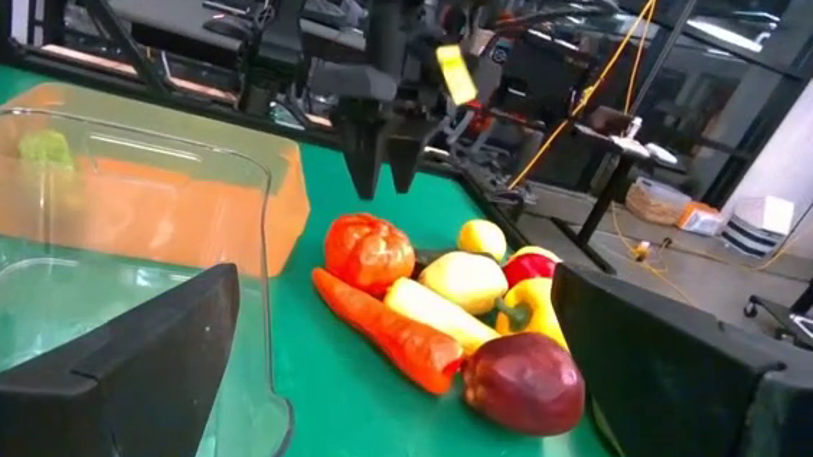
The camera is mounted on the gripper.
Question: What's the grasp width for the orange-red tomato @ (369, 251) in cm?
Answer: 8.0 cm

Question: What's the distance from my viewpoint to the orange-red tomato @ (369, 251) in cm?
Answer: 38.8 cm

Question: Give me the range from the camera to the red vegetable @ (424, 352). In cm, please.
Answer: 32.3 cm

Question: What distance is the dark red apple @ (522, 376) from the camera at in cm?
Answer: 30.2 cm

